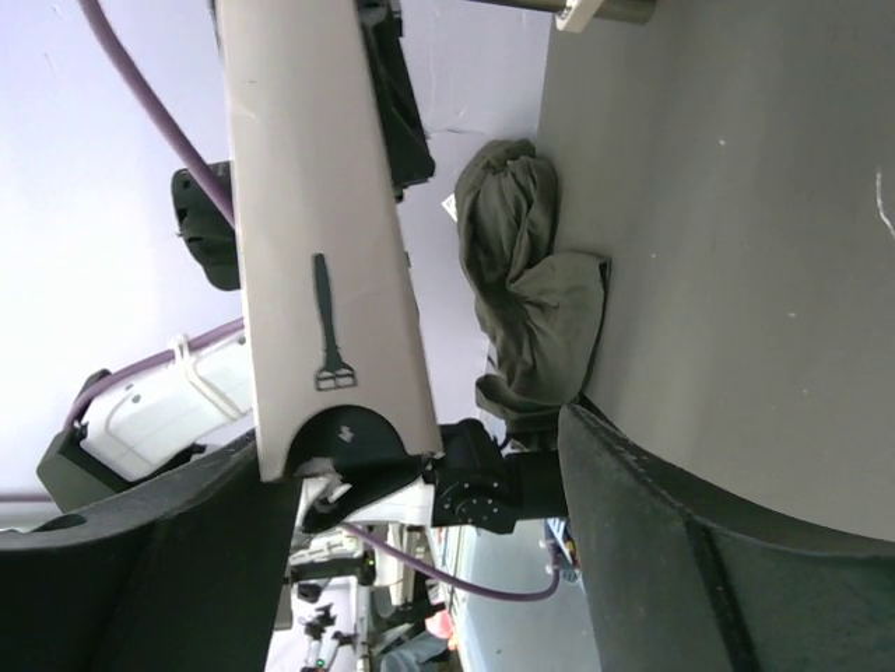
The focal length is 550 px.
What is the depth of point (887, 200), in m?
0.235
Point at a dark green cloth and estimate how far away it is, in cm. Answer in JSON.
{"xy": [539, 294], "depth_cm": 56.1}
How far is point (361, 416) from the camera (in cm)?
10.6
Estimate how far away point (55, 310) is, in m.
0.662
